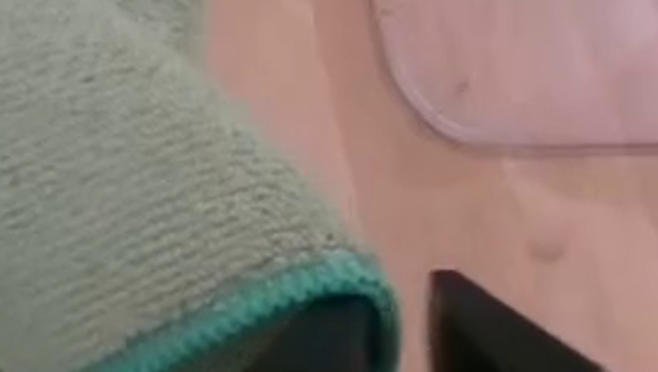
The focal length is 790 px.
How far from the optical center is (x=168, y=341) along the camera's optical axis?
10.5 cm

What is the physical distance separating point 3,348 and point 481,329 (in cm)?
7.3

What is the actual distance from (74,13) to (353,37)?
9.7cm

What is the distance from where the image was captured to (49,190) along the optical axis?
4.70 inches

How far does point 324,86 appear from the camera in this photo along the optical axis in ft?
0.681

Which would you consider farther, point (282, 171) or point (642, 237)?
point (642, 237)

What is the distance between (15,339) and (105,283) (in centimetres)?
1.8

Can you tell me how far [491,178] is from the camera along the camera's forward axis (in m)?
0.217

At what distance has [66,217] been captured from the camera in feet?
0.384

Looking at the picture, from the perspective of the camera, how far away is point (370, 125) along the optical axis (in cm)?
20.8

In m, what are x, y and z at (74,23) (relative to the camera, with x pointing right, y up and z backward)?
(-0.044, 0.028, -0.134)

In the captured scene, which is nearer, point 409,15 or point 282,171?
point 282,171

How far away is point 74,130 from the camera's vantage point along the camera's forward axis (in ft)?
0.402

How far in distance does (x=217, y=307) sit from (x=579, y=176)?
0.506 ft

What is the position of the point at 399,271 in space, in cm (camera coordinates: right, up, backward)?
(1.7, -2.1, -19.6)

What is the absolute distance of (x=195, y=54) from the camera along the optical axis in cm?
19.2

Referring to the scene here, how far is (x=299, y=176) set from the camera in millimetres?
118

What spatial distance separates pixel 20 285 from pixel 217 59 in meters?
0.096

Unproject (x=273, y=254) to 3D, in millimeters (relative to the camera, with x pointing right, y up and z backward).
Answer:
(-8, -9, -106)

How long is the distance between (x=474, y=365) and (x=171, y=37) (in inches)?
4.84
